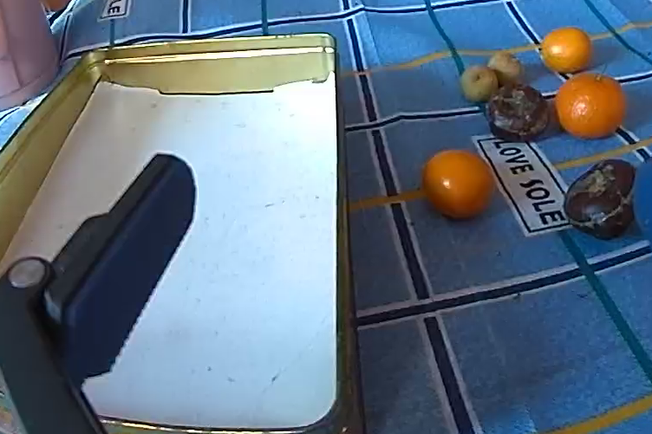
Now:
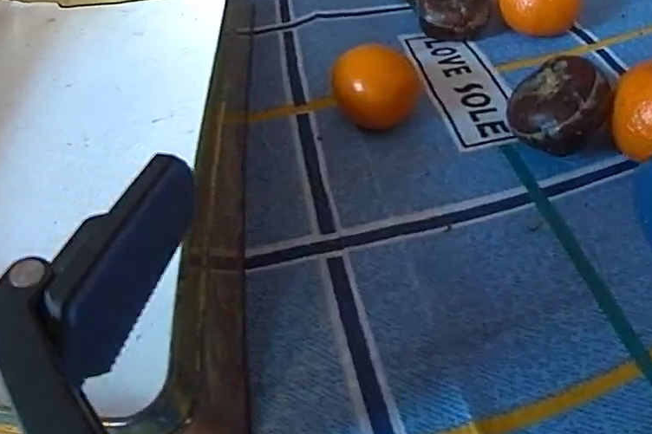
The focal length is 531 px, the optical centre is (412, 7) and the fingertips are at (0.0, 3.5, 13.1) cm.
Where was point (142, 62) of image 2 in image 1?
[247, 152]
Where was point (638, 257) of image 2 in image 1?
out of view
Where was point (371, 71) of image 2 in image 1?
[456, 172]
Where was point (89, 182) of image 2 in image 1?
[214, 256]
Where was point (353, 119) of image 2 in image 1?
[439, 209]
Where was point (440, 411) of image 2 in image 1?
[512, 427]
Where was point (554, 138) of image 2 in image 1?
[601, 226]
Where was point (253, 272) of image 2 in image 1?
[364, 329]
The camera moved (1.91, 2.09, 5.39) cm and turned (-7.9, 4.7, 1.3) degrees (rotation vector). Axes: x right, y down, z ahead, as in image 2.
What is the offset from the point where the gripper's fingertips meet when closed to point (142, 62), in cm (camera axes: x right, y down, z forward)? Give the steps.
Match in image 1: (247, 152)
Lens distortion: too large to triangulate
Depth: about 26.0 cm
Right of the camera: about -14.6 cm
Down from the camera: about 3.0 cm
Offset = (right, down, depth) - fingertips = (-14.6, 3.0, 26.0) - (0.0, 3.5, 13.1) = (-14.6, -0.5, 12.9) cm
Would closing now pinch that exact spot? no
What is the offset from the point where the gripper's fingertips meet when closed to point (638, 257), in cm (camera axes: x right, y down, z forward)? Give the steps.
Match in image 1: out of view, so can't triangulate
Depth: about 15.6 cm
Right of the camera: about 7.8 cm
Down from the camera: about 8.6 cm
Offset = (right, down, depth) - fingertips = (7.8, 8.6, 15.6) - (0.0, 3.5, 13.1) = (7.8, 5.1, 2.5) cm
Would closing now pinch that exact spot? no
